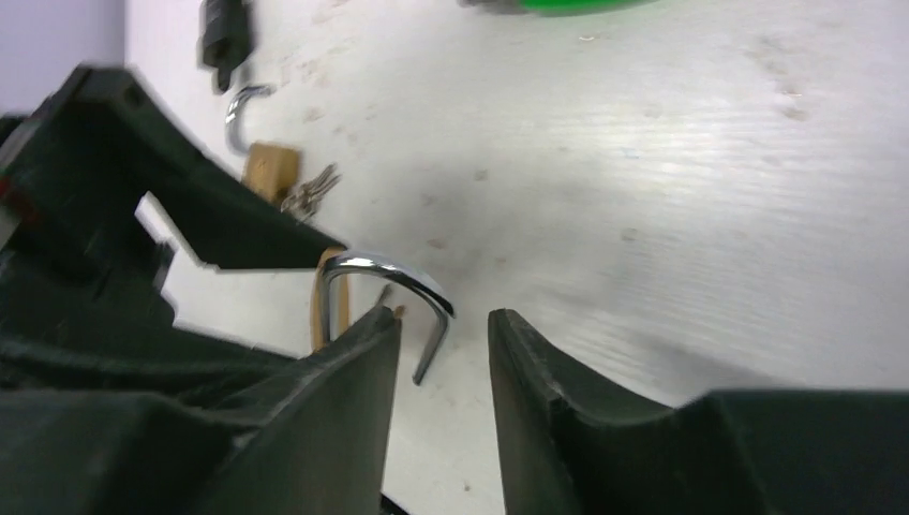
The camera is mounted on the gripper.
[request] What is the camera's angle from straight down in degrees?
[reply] 42
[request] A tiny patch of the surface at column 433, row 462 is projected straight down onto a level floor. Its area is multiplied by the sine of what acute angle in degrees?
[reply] 90
